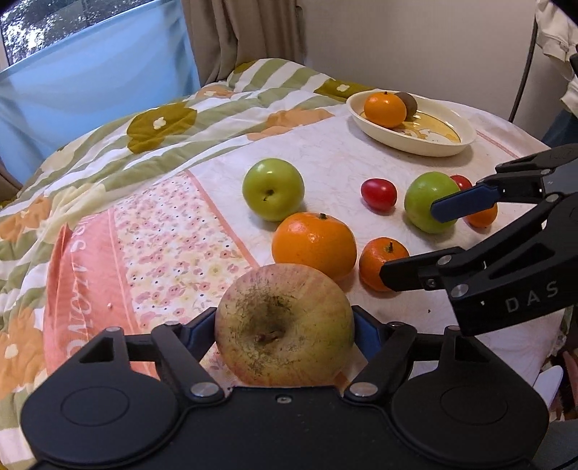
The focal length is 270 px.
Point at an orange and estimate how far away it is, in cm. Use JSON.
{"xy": [320, 242], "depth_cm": 16.8}
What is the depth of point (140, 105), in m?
1.10
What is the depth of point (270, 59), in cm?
100.2
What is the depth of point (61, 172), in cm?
73.6
